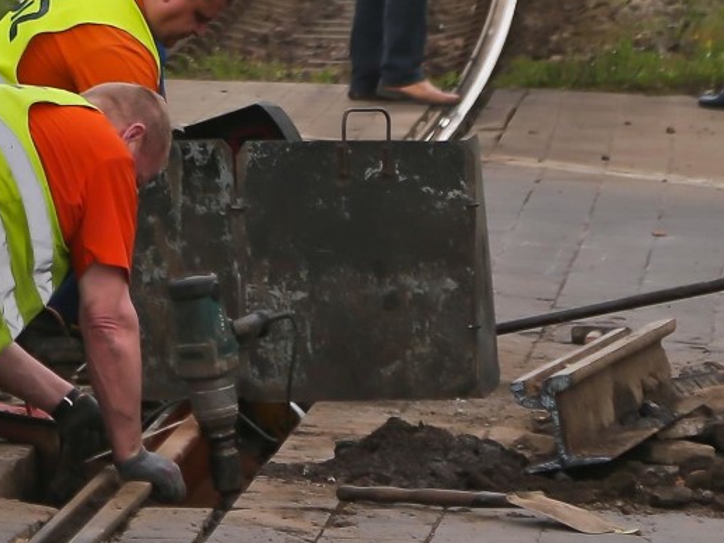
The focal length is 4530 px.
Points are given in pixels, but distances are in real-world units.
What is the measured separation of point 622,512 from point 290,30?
16.8 metres

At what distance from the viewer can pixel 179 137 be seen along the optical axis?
13520 millimetres

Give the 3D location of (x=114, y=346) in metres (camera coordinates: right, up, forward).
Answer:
(-0.60, -0.18, 10.91)

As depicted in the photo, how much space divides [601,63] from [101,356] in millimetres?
14472

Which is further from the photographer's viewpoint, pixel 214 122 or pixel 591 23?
pixel 591 23

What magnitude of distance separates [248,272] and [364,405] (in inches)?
20.1

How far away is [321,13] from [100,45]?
15922mm

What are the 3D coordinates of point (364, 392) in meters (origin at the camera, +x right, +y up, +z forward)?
(0.01, -0.35, 13.12)

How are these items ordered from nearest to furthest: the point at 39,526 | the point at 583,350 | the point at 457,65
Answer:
the point at 39,526 < the point at 583,350 < the point at 457,65

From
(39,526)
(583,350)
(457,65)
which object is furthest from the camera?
(457,65)

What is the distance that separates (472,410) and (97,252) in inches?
89.1

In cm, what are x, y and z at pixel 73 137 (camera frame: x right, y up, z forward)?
(-70, 32, 1093)

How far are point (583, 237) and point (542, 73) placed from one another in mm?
6918

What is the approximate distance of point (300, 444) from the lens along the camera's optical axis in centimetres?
1215

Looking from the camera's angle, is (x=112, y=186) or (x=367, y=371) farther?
(x=367, y=371)

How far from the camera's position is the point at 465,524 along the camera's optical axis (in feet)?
34.5

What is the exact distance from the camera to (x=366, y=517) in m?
10.7

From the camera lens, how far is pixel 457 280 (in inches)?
509

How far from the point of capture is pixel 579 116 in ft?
74.5

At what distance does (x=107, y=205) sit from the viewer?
431 inches

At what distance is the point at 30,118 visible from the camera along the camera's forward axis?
1106 centimetres

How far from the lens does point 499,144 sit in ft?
69.5

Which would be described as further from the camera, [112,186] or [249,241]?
[249,241]
